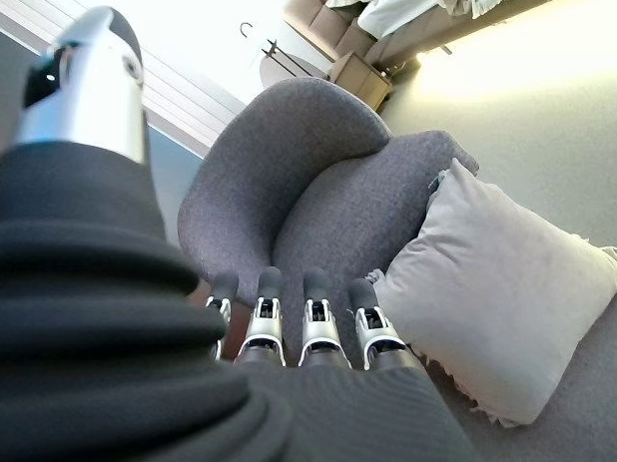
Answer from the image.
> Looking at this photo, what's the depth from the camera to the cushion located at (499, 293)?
around 63 cm
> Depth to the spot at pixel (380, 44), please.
around 201 cm
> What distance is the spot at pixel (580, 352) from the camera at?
around 66 cm
